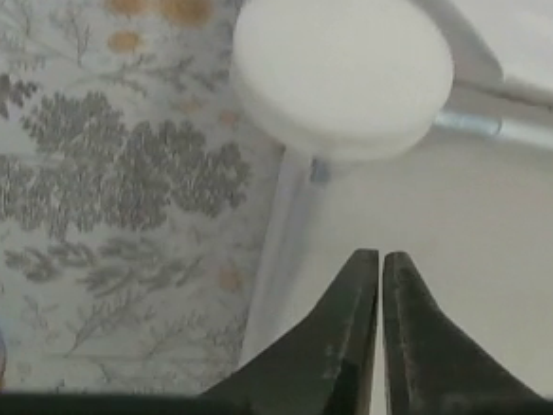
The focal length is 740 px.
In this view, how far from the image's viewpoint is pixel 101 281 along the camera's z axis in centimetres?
42.9

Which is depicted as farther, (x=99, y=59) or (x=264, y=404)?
(x=99, y=59)

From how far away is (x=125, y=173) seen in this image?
0.467 metres

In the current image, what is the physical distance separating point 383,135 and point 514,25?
3.7 cm

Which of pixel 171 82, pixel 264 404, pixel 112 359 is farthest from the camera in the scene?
pixel 171 82

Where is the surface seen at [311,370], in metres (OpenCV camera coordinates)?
(0.004, 0.019, 0.088)

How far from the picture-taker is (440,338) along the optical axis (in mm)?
97

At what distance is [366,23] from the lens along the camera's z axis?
116 millimetres

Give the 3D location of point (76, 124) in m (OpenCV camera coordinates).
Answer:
(-0.123, -0.053, 0.482)

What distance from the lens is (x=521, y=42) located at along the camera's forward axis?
121mm

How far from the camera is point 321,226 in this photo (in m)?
0.153

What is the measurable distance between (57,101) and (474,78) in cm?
40.9

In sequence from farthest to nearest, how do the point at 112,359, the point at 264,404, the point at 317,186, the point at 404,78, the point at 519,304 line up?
the point at 112,359 > the point at 519,304 > the point at 317,186 > the point at 404,78 > the point at 264,404

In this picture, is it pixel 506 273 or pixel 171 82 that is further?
pixel 171 82

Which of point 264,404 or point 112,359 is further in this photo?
point 112,359

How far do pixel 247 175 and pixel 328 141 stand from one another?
0.370m

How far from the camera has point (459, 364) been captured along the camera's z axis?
8.8cm

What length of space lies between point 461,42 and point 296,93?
3.3 centimetres

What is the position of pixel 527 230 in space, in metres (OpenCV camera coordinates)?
(0.052, 0.005, 0.147)

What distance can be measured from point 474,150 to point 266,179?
0.350 metres

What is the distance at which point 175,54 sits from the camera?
52.3 centimetres

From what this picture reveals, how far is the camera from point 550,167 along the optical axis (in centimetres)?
13.1

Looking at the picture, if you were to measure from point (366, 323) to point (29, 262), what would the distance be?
0.350 metres
